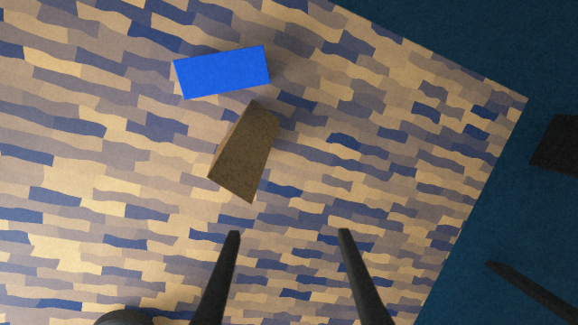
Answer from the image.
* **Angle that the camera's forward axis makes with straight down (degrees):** 19
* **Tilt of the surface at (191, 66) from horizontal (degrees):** 0
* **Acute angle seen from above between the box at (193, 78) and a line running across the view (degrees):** 11
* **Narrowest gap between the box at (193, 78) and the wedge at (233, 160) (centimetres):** 1.4
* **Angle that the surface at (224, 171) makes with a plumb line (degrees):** 32
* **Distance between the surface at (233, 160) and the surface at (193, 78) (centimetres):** 10.2
